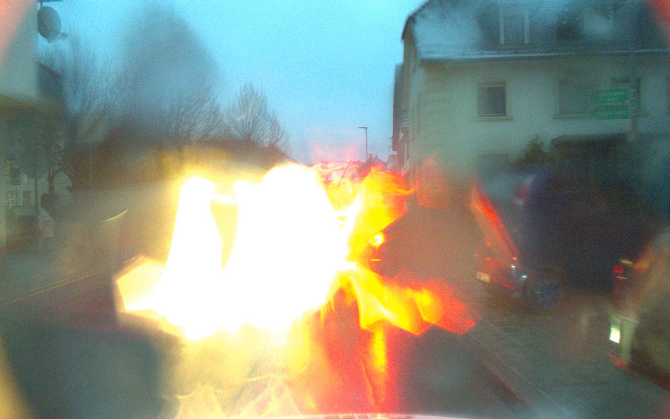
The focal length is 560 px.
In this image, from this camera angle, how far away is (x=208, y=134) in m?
33.0

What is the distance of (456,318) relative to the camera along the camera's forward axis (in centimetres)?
752

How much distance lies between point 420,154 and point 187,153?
1349 cm

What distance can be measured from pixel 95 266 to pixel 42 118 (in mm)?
4066

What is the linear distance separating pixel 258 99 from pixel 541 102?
3429 centimetres

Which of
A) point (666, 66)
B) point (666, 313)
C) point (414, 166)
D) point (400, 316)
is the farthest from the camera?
point (414, 166)

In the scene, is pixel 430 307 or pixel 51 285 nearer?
pixel 430 307

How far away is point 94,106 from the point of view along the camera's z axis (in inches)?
673

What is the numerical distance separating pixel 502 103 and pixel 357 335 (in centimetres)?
1485

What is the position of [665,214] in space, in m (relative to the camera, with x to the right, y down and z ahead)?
(1.95, 0.05, 3.38)

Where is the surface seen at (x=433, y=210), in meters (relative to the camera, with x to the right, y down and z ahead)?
(3.58, 0.17, 21.61)

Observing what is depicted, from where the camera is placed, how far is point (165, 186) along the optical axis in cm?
3261

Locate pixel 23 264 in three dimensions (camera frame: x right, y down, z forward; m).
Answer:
(-8.03, 1.40, 14.26)

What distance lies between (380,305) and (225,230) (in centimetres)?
896

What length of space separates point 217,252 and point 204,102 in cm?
1869

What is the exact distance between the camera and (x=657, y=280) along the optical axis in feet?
9.41

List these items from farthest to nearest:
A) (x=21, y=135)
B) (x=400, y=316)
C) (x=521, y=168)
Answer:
(x=521, y=168)
(x=21, y=135)
(x=400, y=316)

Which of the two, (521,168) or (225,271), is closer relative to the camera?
(225,271)

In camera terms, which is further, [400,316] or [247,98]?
[247,98]

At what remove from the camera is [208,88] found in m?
33.3

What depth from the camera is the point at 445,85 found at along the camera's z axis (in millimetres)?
21551

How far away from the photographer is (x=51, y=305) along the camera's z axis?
8870 millimetres

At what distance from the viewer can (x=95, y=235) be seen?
85.1 ft
